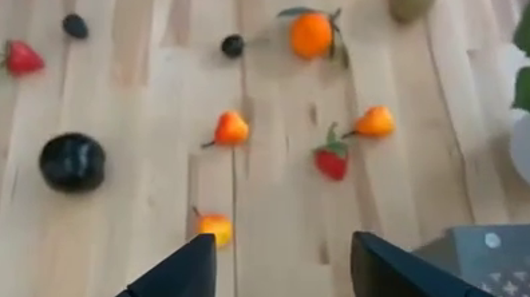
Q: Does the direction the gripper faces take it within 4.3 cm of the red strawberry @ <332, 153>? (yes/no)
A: No.
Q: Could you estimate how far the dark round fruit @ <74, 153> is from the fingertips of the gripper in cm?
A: 32.3
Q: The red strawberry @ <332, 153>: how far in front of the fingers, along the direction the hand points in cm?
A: 29.7
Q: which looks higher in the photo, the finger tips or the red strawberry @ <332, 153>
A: The red strawberry @ <332, 153>.
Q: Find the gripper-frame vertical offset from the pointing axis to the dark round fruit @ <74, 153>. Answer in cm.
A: down: 5.4
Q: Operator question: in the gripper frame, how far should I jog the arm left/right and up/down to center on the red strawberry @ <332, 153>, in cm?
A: right: 6.4, down: 6.2
